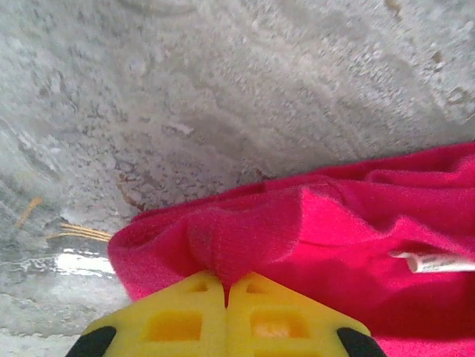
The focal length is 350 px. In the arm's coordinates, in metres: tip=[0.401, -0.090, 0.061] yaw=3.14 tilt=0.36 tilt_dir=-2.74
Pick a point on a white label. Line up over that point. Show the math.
White label: at (436, 262)
Where the gripper would land: (186, 217)
Error right in the picture ≈ 0.088 m
Error up in the picture ≈ -0.017 m
Picture right, in the arm's axes = (cos(yaw), sin(yaw)) = (cos(3.14), sin(3.14)) = (-1.000, 0.002)
Picture up, in the arm's axes = (-sin(yaw), cos(yaw)) = (-0.002, -1.000)
Move = error right * picture right + error up * picture up = 0.088 * (-1.000, 0.002) + (-0.017) * (-0.002, -1.000) = (-0.088, 0.017) m
Goal = tip + move = (0.401, -0.090) + (-0.088, 0.017) = (0.313, -0.073) m
Length of the move = sqrt((-0.088)^2 + 0.017^2) = 0.090 m
Lined up to begin with (within 0.02 m)? 0.090 >= 0.02, so no
